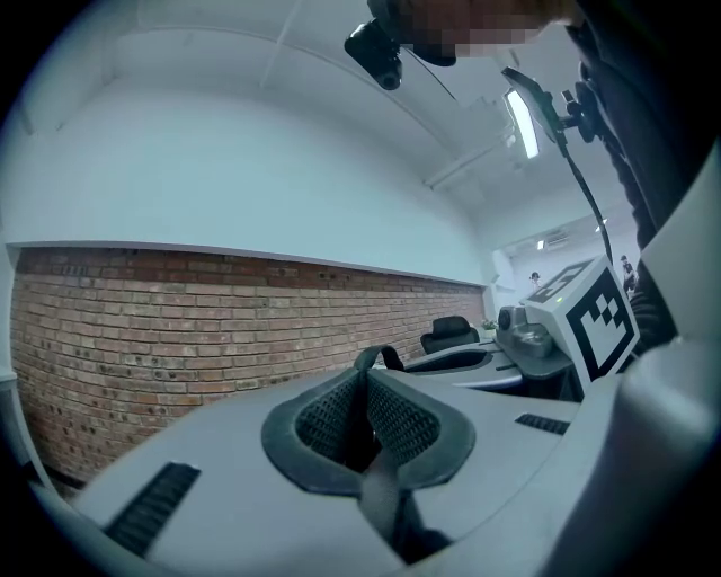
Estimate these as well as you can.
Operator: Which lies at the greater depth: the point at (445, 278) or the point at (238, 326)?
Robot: Looks like the point at (445, 278).
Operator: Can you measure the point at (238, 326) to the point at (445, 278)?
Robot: About 73.4 inches, straight-line.
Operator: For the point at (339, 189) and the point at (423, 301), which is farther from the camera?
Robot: the point at (423, 301)
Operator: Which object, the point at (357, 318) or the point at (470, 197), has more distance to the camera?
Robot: I'd go with the point at (470, 197).
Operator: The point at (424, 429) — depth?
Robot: 2.3 inches or so.
